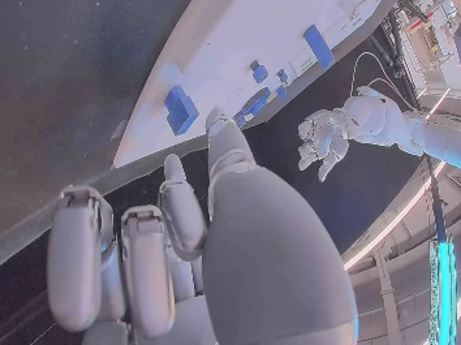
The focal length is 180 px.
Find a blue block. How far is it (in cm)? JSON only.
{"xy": [181, 108], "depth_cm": 12.2}
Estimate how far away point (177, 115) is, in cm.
12.4
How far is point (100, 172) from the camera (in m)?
0.157
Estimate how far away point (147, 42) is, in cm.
7.8
